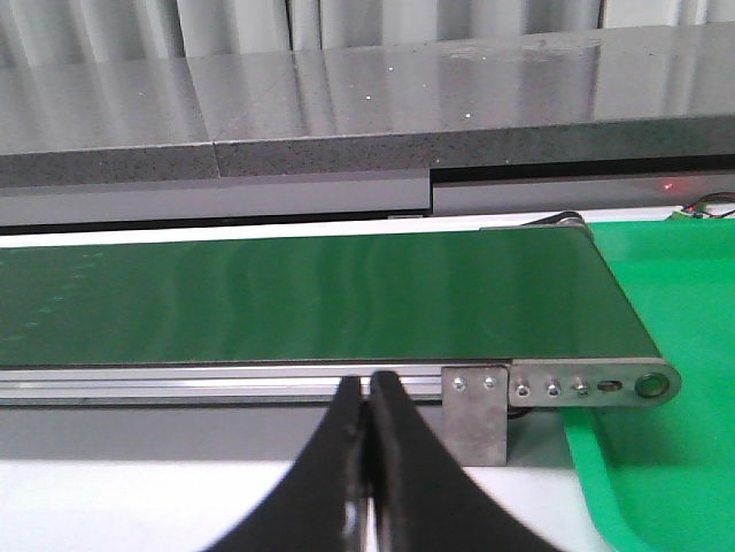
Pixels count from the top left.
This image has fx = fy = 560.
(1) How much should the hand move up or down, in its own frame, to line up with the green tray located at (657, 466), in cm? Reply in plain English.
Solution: The up/down move of the end effector in its own frame that lines it up with the green tray located at (657, 466) is 13.7 cm down.
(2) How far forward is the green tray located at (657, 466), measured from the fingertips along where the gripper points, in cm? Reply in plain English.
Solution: Only counting the approach direction, the green tray located at (657, 466) is forward of the fingertip plane by 14.9 cm.
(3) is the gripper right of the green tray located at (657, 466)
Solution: no
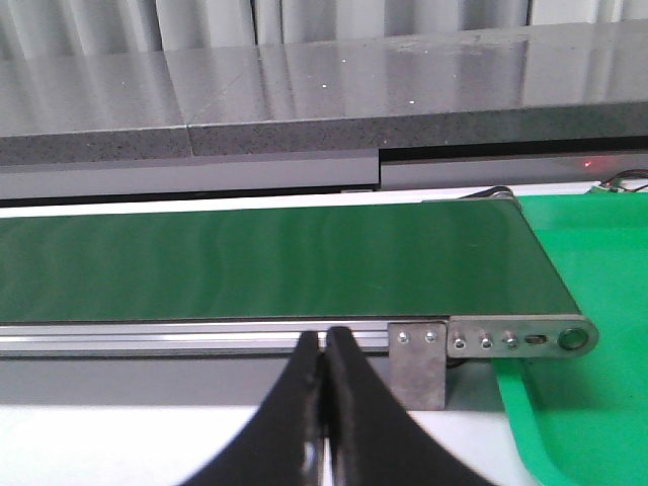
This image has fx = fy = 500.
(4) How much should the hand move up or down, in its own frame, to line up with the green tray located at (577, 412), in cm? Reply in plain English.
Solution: The up/down move of the end effector in its own frame that lines it up with the green tray located at (577, 412) is 13.7 cm down.
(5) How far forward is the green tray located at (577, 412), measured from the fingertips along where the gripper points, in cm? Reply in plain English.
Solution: Only counting the approach direction, the green tray located at (577, 412) is forward of the fingertip plane by 14.8 cm.
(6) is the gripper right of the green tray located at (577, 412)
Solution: no
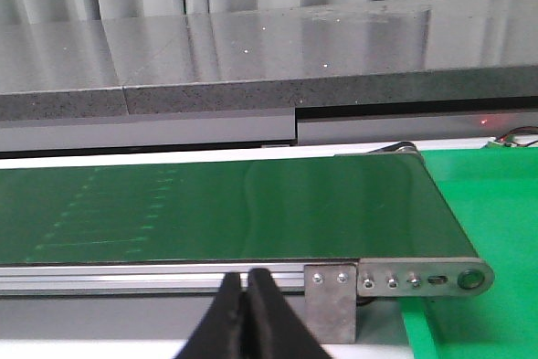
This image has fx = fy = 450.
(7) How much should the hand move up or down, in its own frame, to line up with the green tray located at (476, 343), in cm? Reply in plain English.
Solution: The up/down move of the end effector in its own frame that lines it up with the green tray located at (476, 343) is 13.7 cm down.
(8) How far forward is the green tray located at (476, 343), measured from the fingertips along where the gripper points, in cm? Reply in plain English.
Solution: Only counting the approach direction, the green tray located at (476, 343) is forward of the fingertip plane by 15.0 cm.
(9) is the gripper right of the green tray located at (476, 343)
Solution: no
